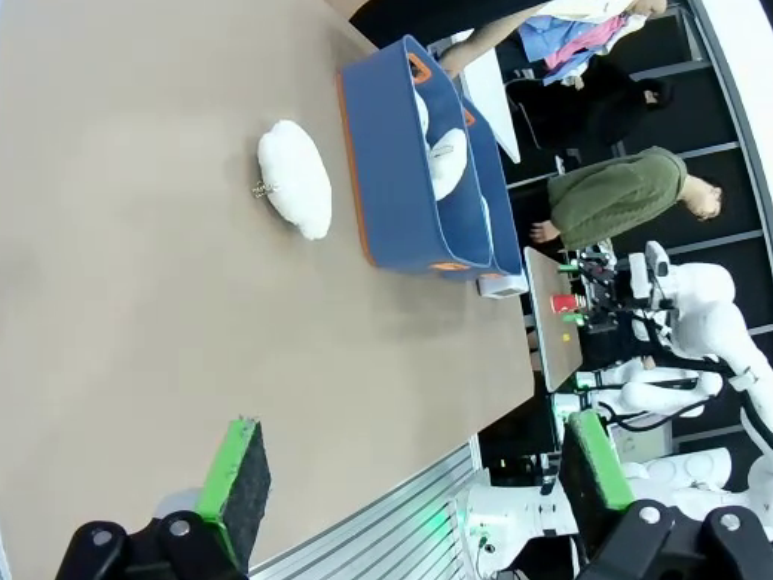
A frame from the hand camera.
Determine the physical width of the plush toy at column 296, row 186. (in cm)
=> Roughly 5.7 cm.
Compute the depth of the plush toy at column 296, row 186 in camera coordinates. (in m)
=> Roughly 0.447 m.
